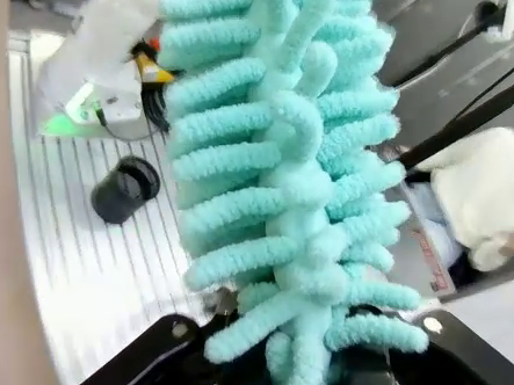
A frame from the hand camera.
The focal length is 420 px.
Tell me the width of the black cylinder at x=131, y=184 in the real world. Give it in cm. Format: JSON Answer: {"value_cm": 6.1}
